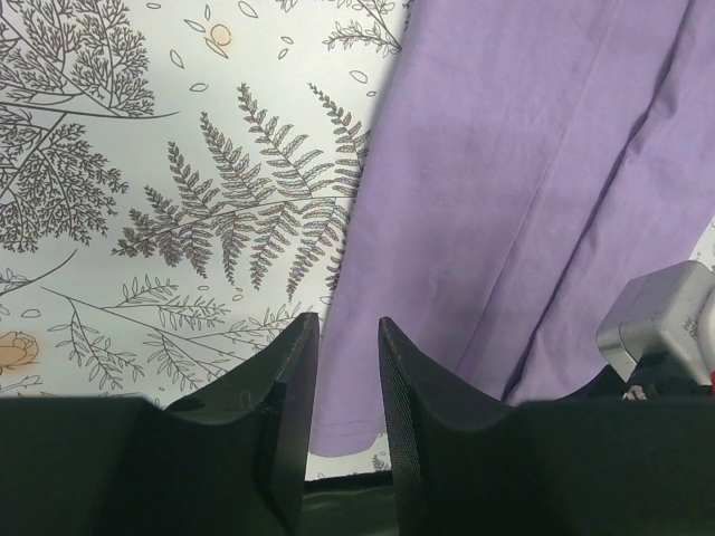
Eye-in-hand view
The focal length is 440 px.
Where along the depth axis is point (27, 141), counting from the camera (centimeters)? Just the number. 16.2
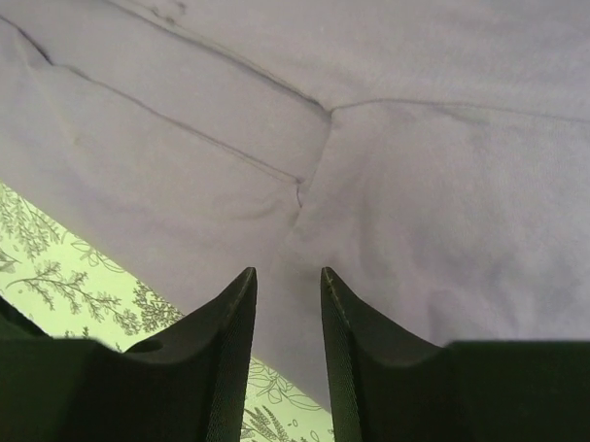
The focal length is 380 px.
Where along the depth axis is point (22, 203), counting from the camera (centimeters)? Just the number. 27.5
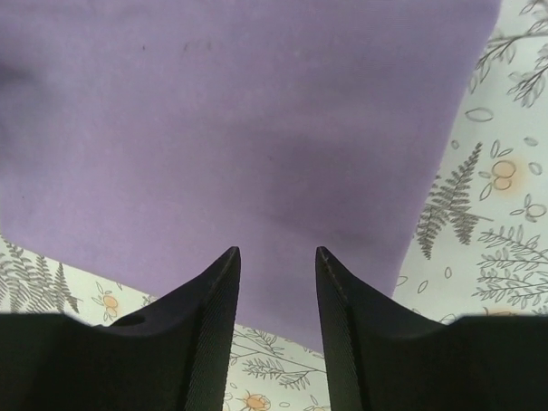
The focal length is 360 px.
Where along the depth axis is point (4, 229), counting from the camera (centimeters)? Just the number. 25.7
